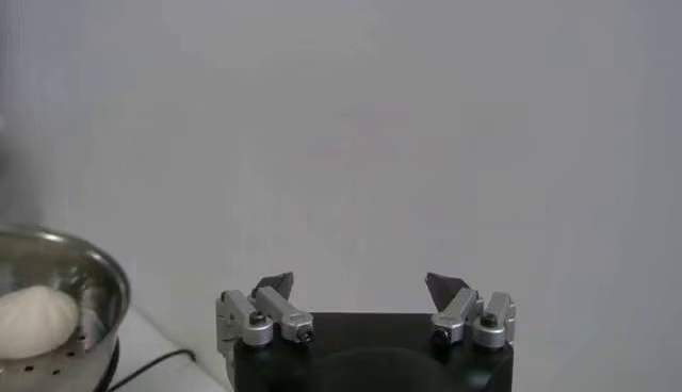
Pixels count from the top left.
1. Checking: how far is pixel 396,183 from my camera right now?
Somewhere near 16.0 inches.
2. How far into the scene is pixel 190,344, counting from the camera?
That's 22.9 inches.
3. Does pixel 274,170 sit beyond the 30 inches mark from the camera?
Nope.
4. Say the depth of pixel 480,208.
Roughly 14.4 inches from the viewpoint.
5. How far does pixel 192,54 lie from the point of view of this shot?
Roughly 22.0 inches from the viewpoint.
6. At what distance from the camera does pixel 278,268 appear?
Depth: 19.4 inches.
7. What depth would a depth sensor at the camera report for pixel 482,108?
It's 14.1 inches away.
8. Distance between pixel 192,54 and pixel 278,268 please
Straight line: 14.6 inches.
